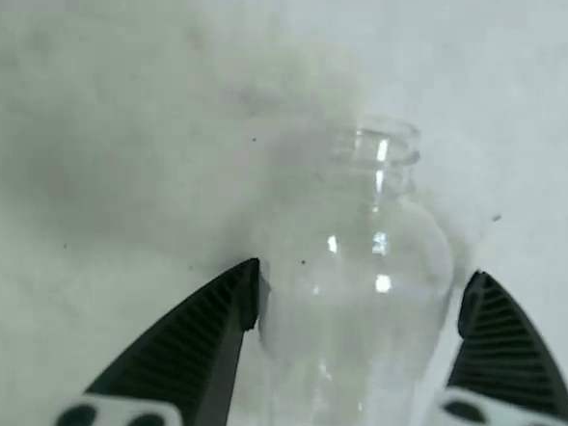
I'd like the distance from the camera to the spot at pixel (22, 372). 6.2 inches
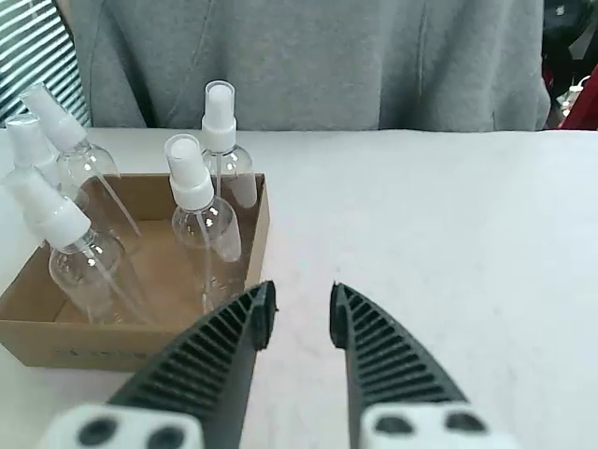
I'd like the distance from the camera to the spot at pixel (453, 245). 15.5 inches
